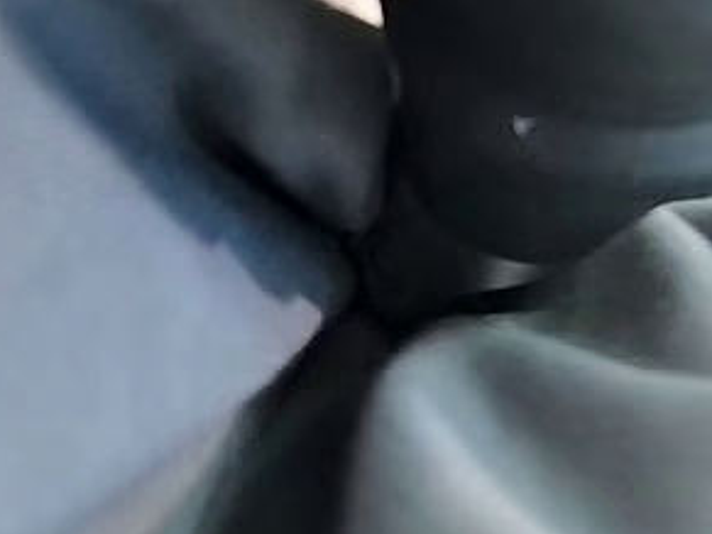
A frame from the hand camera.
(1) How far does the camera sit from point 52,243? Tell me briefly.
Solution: The distance from the camera to point 52,243 is 7.1 centimeters.
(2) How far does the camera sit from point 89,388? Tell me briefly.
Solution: The distance from the camera to point 89,388 is 7.3 centimeters.
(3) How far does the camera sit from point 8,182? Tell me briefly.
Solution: The distance from the camera to point 8,182 is 6.9 centimeters.
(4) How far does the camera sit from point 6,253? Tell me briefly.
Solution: The distance from the camera to point 6,253 is 6.9 centimeters.
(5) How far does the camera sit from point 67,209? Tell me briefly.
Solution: The distance from the camera to point 67,209 is 7.2 centimeters.
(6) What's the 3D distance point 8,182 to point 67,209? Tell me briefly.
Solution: Going straight from point 8,182 to point 67,209 covers 0.6 centimeters.
